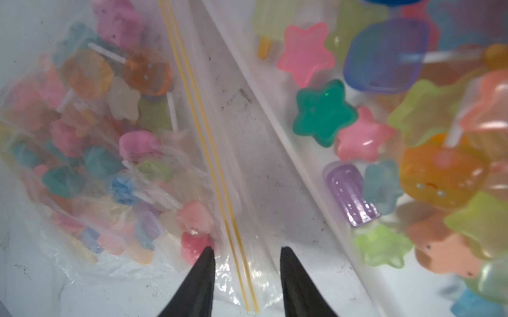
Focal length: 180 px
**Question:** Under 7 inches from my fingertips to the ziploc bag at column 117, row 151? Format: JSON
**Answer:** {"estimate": true}

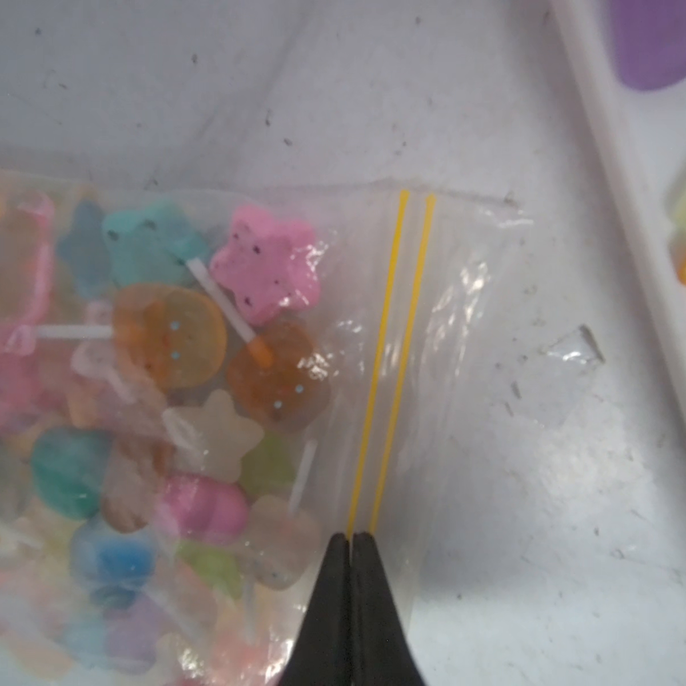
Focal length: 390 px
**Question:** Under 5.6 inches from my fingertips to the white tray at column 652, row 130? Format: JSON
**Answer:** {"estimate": true}

